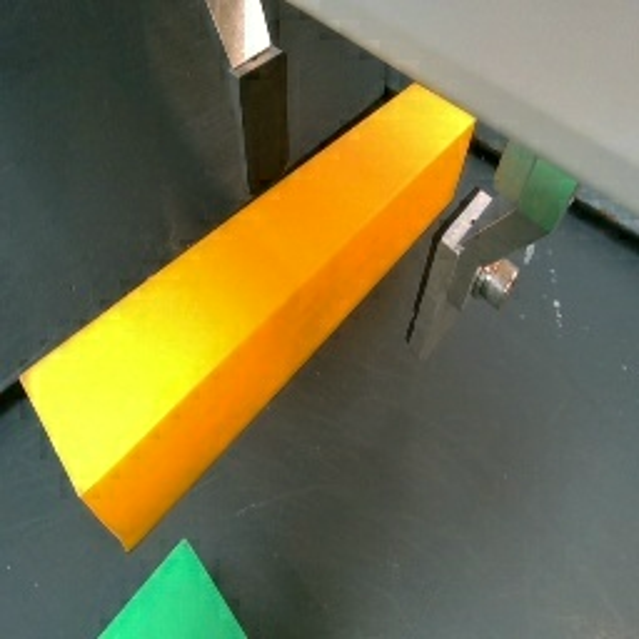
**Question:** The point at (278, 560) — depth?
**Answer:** It's roughly 123 millimeters from the lens.

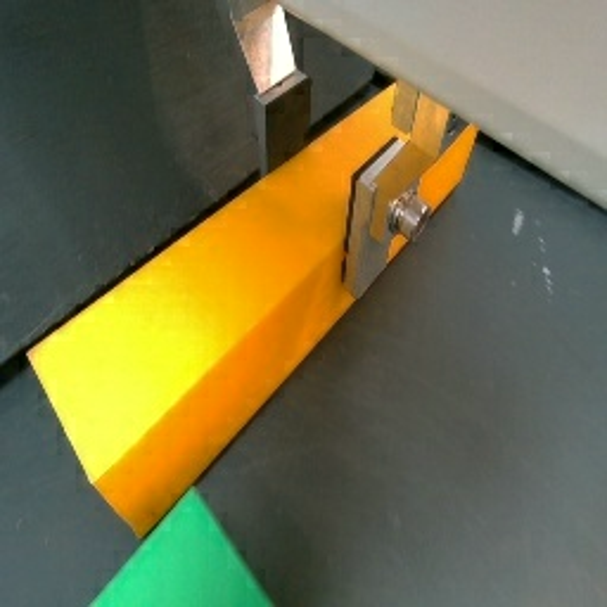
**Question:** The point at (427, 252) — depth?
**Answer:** It's roughly 183 millimeters from the lens.

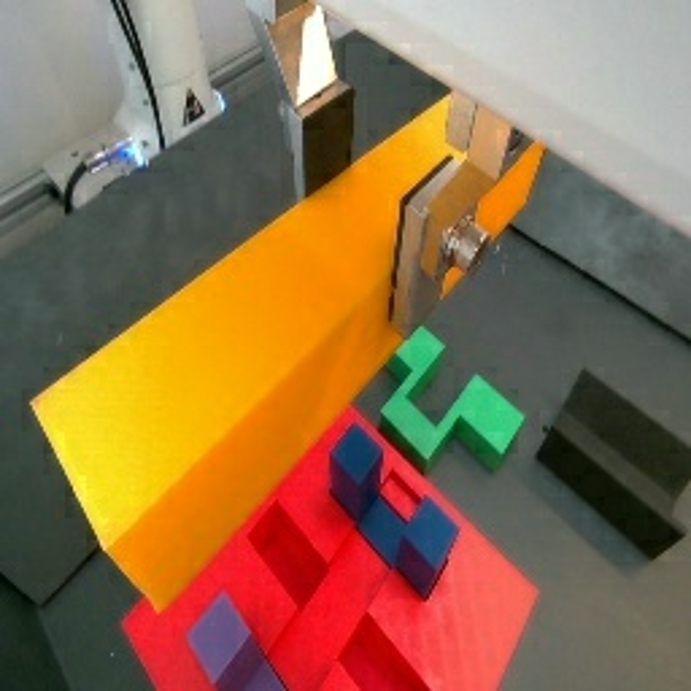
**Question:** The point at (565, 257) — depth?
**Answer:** It's roughly 578 millimeters from the lens.

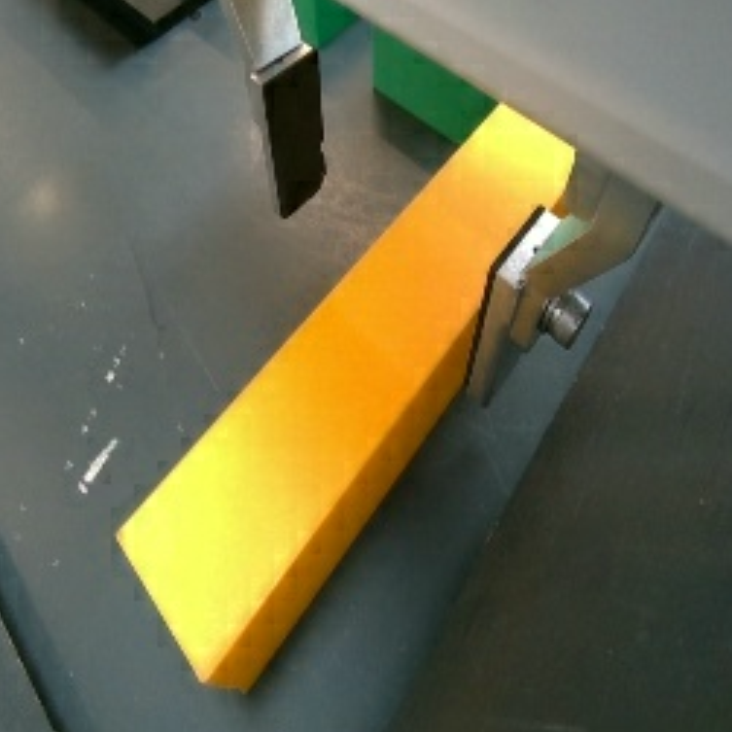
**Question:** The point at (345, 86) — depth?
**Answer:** It's roughly 243 millimeters from the lens.

